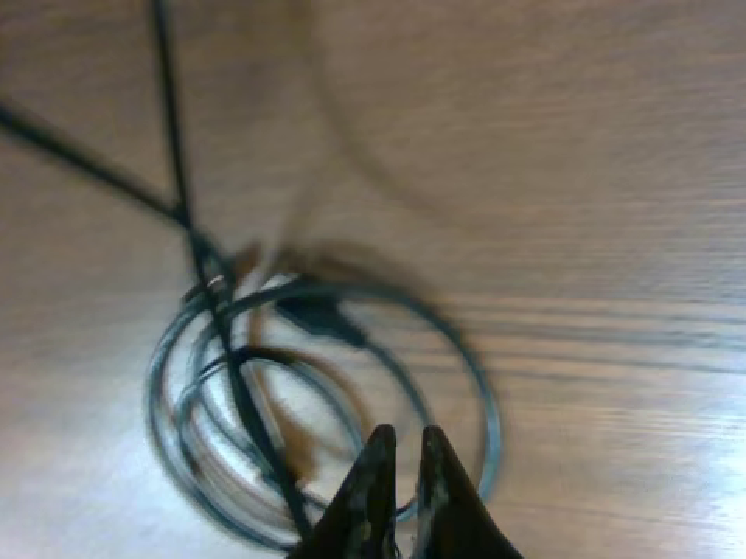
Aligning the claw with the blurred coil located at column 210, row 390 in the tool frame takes 106 millimeters to the left and 97 millimeters down.
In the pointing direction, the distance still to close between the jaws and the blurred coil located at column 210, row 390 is 149 millimeters.
